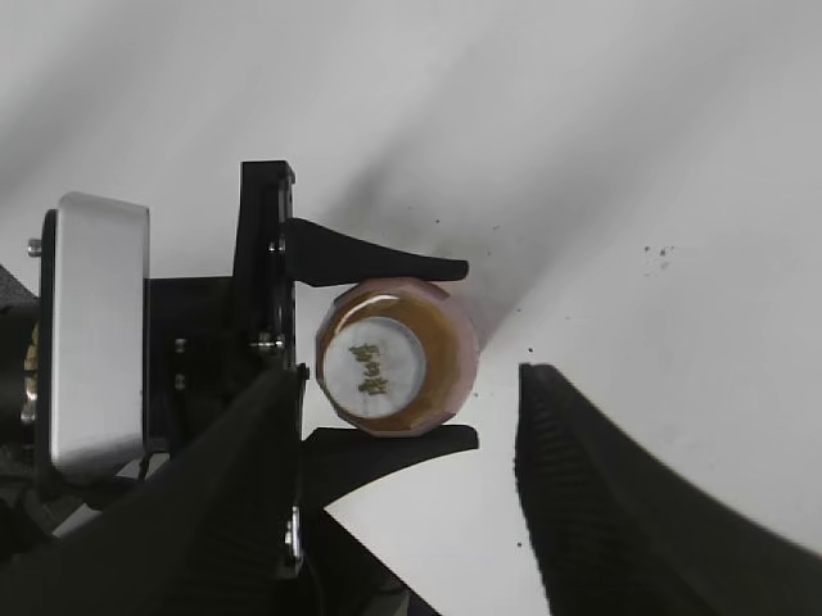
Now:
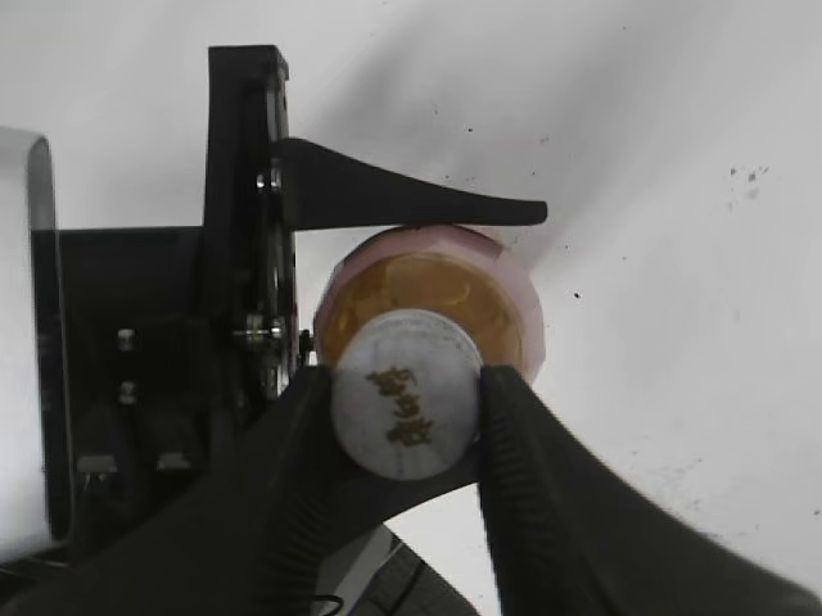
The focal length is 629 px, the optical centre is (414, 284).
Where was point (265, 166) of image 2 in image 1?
[275, 237]
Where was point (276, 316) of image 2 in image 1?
[279, 333]
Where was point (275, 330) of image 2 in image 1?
[278, 343]
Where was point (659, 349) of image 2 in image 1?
[600, 394]
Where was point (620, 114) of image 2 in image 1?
[555, 207]
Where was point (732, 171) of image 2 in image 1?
[646, 248]
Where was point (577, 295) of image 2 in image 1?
[530, 350]
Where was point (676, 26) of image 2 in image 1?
[592, 141]
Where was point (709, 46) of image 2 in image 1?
[619, 155]
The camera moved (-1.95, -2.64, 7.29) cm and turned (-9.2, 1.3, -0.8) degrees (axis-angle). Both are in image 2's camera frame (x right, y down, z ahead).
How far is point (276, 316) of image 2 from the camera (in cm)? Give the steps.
Same point in image 1: (279, 333)
Lens distortion: small
Corrected for the turn = (279, 333) rotated by (9.2, -1.3, 0.8) degrees = (264, 230)
Parallax in y = 230 - 316 = -86 px
Pixels from centre = 230 - 284 = -54 px
Depth = (focal length * move down - pixels from centre * move ahead) / parallax = (629 * (-2.64) - (-54) * 7.29) / (-86) = (-1660.56 - (-393.66)) / (-86) = -1266.9 / (-86) = 14.7 cm
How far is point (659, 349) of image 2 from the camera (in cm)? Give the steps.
Same point in image 1: (600, 394)
Lens distortion: small
Corrected for the turn = (600, 394) rotated by (9.2, -1.3, 0.8) degrees = (581, 294)
Parallax in x = 581 - 659 = -78 px
Pixels from centre = 581 - 414 = 167 px
Depth = (focal length * move right - pixels from centre * move ahead) / parallax = (629 * (-1.95) - 167 * 7.29) / (-78) = (-1226.55 - 1217.43) / (-78) = -2443.98 / (-78) = 31.3 cm
